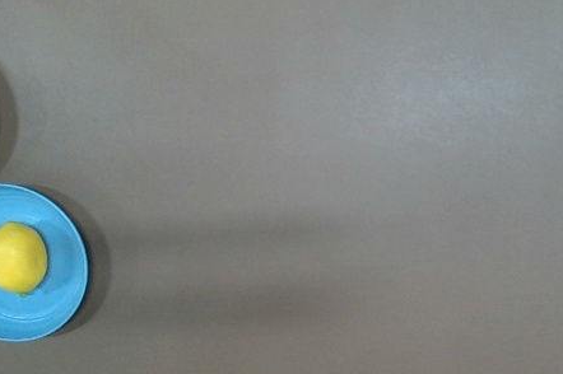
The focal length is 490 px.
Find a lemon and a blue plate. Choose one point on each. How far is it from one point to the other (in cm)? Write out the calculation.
Lemon: at (15, 257), depth ≈ 56.2 cm
Blue plate: at (56, 302), depth ≈ 61.3 cm
Offset in the image plane ≈ 6.2 cm
Depth offset = 61.3 − 56.2 = 5.1 cm
Distance = √(offset in the image plane² + depth offset²) = √(6.2² + 5.1²) = 8.0 cm
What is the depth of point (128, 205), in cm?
60.5
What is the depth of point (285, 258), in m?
0.607
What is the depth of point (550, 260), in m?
0.595
